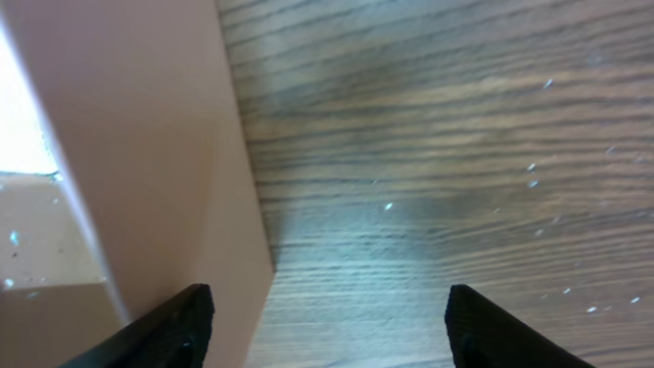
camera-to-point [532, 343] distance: 6 centimeters
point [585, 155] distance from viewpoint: 16 centimeters
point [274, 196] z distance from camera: 18 centimeters
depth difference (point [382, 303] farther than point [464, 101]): 4 centimeters
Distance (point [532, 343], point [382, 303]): 14 centimeters
